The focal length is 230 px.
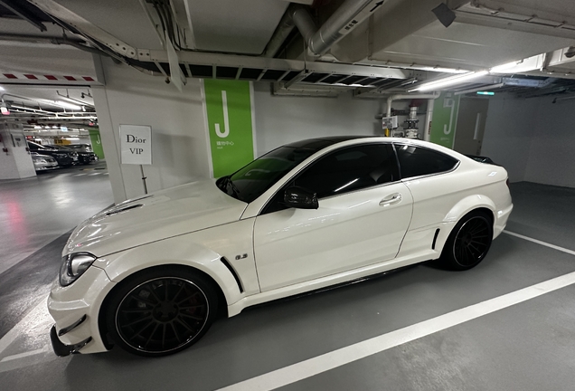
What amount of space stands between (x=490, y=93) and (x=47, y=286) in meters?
8.24

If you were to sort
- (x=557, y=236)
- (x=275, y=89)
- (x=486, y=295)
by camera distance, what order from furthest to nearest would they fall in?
(x=275, y=89), (x=557, y=236), (x=486, y=295)

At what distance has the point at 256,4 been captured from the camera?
2088mm

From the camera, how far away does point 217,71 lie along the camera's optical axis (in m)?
3.37

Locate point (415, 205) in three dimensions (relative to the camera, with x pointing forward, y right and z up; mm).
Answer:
(1999, 1109, -90)

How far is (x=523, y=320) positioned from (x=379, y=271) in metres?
1.09

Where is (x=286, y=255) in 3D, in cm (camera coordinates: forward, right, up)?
(167, -1, -44)

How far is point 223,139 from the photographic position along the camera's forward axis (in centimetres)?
397

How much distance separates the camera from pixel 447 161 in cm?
226

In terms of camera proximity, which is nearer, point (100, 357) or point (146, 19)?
point (100, 357)

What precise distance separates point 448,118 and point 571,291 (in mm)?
4873

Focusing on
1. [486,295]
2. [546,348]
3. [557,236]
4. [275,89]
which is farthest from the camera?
[275,89]

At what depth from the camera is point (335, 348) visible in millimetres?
1585

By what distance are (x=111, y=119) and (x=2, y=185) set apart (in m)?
9.00

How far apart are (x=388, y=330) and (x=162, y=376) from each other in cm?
157

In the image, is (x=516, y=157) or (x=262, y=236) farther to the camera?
(x=516, y=157)

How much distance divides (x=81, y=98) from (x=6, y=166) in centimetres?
772

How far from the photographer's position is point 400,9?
6.64 ft

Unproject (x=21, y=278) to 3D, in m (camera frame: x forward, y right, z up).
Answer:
(2.55, -2.94, -0.91)

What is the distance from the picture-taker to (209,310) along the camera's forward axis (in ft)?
5.27

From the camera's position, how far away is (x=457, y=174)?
2.21 meters

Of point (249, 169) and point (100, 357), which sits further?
point (249, 169)

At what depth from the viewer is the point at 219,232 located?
1.54 metres
